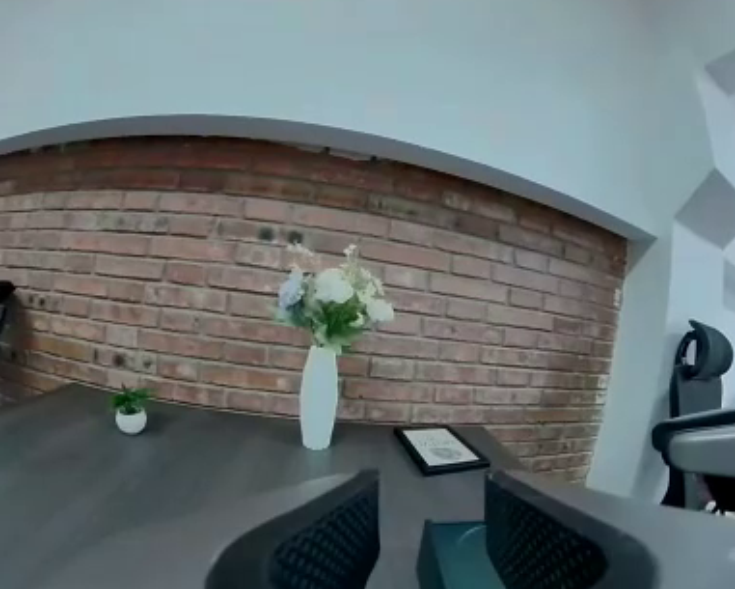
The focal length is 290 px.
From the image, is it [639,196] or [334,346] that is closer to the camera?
[334,346]

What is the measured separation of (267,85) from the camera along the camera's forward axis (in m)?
0.601

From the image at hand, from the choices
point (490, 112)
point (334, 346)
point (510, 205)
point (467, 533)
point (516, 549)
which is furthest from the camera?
point (510, 205)

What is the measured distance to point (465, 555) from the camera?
0.682ft

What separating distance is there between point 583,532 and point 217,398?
2.678ft

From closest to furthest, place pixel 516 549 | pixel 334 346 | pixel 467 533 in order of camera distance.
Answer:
pixel 516 549 → pixel 467 533 → pixel 334 346

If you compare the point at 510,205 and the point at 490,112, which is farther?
the point at 510,205

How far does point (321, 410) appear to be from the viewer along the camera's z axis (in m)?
0.558

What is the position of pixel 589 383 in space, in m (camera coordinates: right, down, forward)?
(0.734, 0.284, 0.760)

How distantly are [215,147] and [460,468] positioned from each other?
95.3cm

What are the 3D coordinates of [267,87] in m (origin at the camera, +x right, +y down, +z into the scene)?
(-0.237, -0.460, 0.601)

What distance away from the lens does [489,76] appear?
63.2 cm

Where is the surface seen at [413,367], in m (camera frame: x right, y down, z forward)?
(0.117, 0.189, 0.729)

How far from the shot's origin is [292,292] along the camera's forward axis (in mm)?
525

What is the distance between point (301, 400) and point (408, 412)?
0.302m

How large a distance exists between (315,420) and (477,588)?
43.7cm

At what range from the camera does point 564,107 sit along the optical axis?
0.644 metres

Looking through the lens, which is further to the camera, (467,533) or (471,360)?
(471,360)

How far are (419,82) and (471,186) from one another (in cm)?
29.8

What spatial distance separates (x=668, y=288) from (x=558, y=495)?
39.78 inches

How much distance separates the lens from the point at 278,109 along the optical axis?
600 mm

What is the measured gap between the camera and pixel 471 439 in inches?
24.88

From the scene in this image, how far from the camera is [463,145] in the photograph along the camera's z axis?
2.035ft
